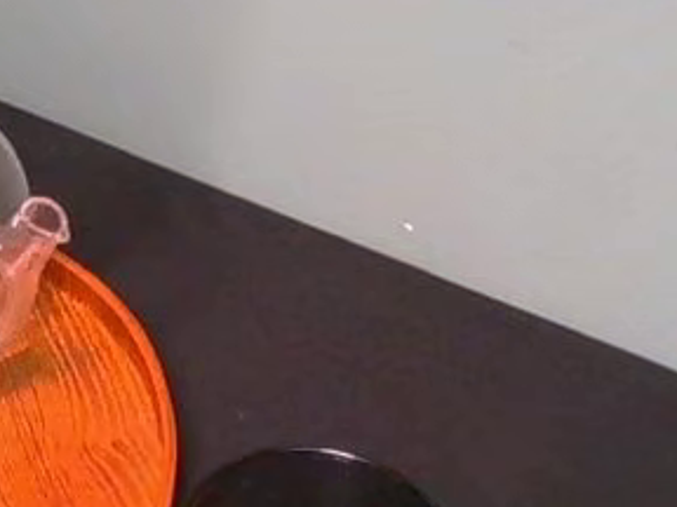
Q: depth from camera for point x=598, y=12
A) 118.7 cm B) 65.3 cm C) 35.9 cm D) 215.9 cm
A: C) 35.9 cm
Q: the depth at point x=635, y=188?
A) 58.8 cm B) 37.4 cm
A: B) 37.4 cm
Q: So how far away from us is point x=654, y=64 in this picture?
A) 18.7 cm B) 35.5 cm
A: B) 35.5 cm
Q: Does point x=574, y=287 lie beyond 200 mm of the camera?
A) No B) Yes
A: B) Yes
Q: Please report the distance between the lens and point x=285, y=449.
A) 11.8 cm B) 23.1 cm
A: B) 23.1 cm
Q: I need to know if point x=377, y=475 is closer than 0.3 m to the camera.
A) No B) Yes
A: B) Yes
